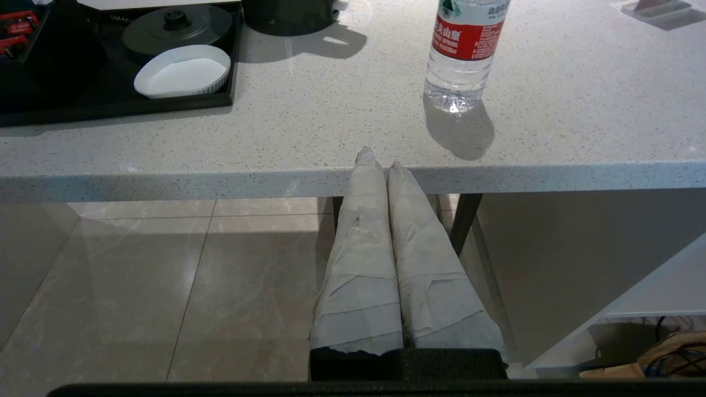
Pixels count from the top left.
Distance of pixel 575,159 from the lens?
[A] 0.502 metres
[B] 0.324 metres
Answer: B
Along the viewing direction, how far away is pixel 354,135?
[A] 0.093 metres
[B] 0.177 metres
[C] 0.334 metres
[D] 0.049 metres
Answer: C
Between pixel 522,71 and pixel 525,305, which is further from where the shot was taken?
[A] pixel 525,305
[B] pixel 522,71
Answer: A
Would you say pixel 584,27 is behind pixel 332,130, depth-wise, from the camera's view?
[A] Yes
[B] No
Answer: A
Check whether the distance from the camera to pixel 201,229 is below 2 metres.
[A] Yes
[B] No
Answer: A
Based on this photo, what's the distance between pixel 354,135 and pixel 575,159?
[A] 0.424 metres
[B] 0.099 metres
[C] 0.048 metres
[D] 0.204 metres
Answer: D
